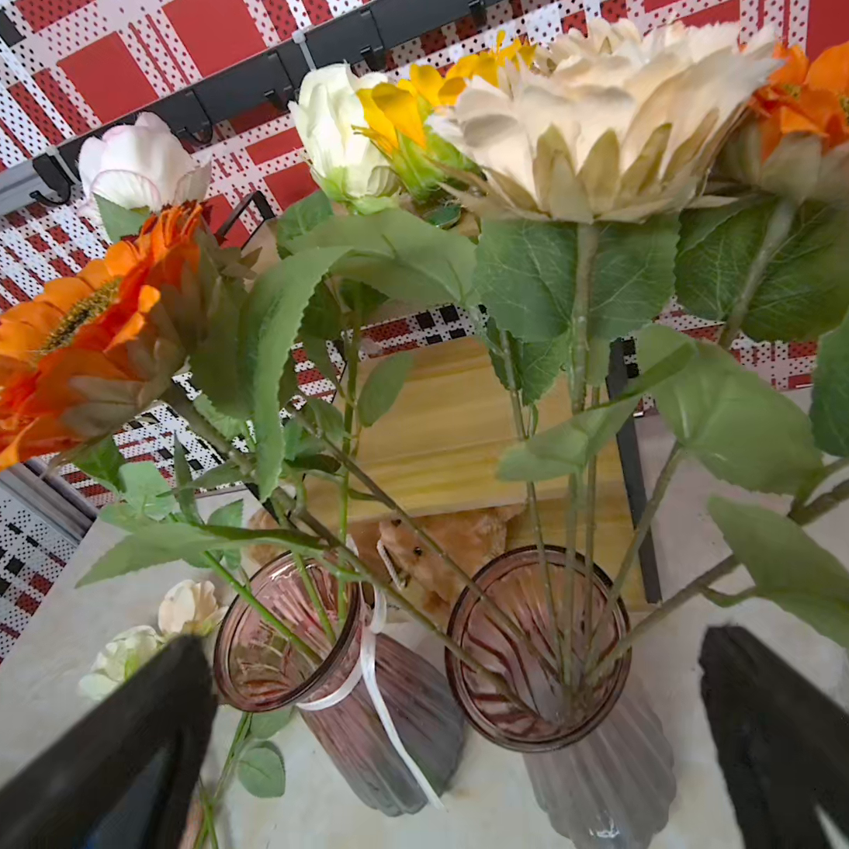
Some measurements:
Lateral shift needed to align the end effector with the leaf seen at (745, 430), in millimetres? Roughly is fine.
Right by 90 mm
At what distance from the camera does the stem seen at (781, 220) appear, in millimetres? Roughly is fine.
Around 174 mm
Could you work out how far sideways the hand needs to shift to line up with the stem seen at (781, 220), in millimetres? Roughly is fine.
Right by 108 mm
